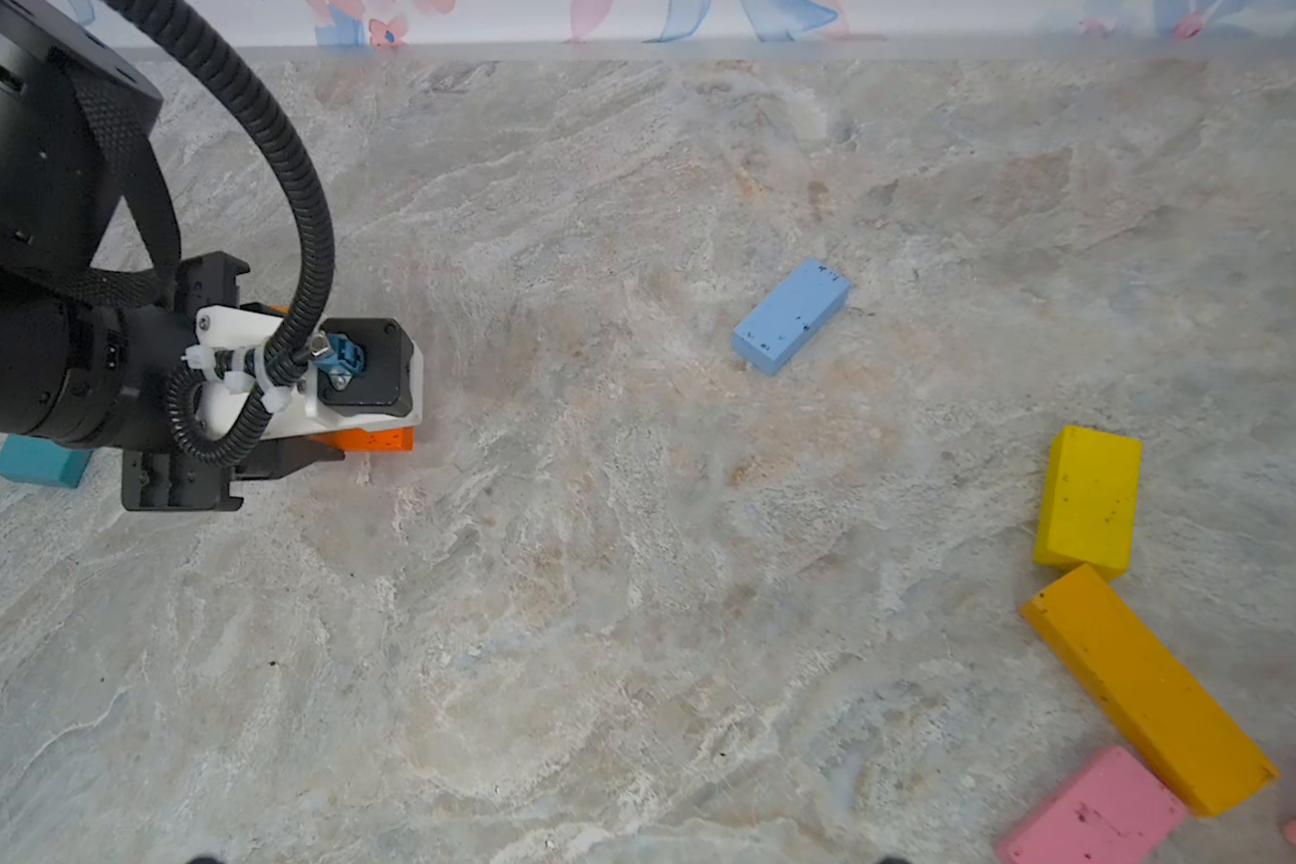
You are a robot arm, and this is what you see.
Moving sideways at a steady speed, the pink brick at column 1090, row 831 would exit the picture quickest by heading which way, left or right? right
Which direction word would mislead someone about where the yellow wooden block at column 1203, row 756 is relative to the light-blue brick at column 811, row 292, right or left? left
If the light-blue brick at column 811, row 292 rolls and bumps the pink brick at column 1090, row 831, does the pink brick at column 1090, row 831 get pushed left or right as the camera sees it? right
